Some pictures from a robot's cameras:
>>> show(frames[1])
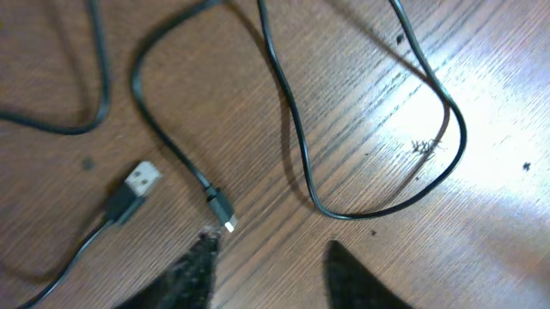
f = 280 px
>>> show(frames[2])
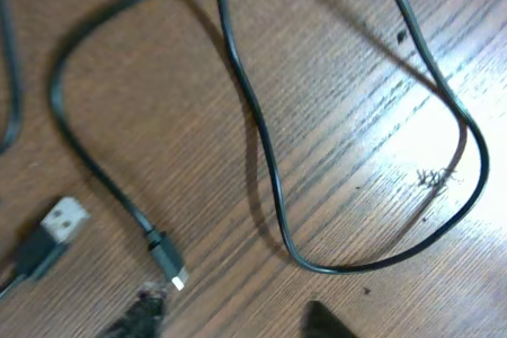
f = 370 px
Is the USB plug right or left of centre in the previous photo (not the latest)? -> left
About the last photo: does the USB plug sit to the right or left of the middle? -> left
